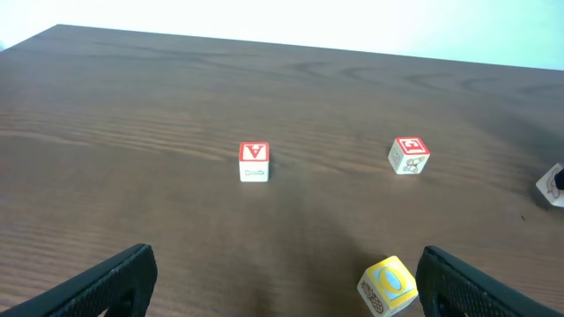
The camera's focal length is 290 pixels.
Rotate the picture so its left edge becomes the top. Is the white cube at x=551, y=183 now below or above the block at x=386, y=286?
Below.
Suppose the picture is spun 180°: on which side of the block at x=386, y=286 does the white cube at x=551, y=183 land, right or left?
Left.
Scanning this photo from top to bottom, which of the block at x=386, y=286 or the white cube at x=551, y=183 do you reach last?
The block.
